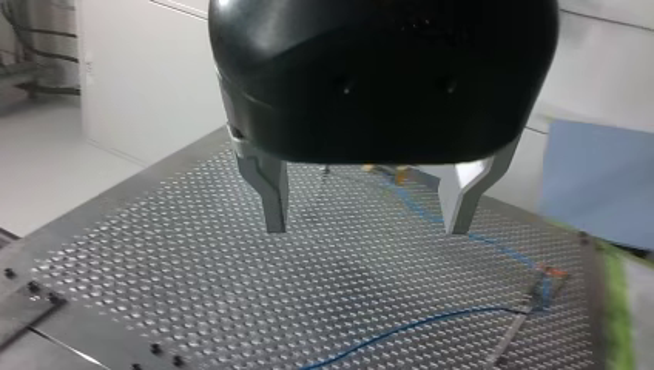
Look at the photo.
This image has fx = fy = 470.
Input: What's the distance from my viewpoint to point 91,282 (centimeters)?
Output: Somewhere near 58.2 cm.
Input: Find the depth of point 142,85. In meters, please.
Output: It's 1.817 m away.
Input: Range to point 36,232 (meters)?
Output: It's roughly 0.629 m from the lens.
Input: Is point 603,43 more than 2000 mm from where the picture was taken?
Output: no
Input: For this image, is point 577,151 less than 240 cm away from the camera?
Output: yes
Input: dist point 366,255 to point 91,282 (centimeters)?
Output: The distance is about 39.1 cm.
